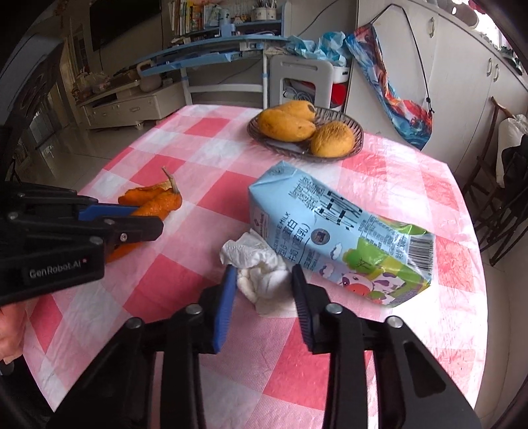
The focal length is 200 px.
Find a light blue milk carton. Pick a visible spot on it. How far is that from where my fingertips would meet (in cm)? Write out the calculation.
Where the fingertips would meet: at (267, 277), depth ≈ 12.9 cm
Light blue milk carton: at (337, 231), depth ≈ 10.6 cm
Forward = object depth - fingertip depth = 10.6 - 12.9 = -2.3 cm
Right of the fingertips ≈ 3.8 cm
Down from the fingertips ≈ -3.1 cm
Distance = sqrt(forward^2 + right^2 + down^2) = sqrt((-2.3)^2 + 3.8^2 + (-3.1)^2) = 5.4 cm
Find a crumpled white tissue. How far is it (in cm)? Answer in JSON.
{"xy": [261, 267], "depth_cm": 12.0}
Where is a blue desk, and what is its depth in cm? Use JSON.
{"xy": [211, 56], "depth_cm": 59.4}
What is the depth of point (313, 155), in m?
0.20
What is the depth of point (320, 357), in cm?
9.5
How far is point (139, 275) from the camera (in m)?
0.13
